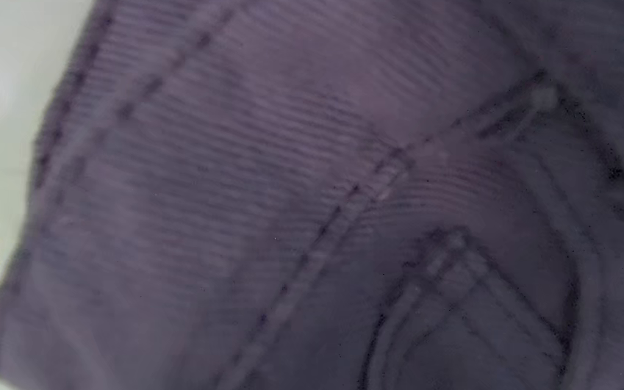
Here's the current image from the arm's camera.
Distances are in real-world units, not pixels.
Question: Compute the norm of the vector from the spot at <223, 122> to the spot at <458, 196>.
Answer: Estimated: 1.6 inches.

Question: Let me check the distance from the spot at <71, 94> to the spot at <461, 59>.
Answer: Estimated: 2.4 inches.

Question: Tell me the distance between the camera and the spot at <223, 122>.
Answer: About 3.1 inches from the camera.

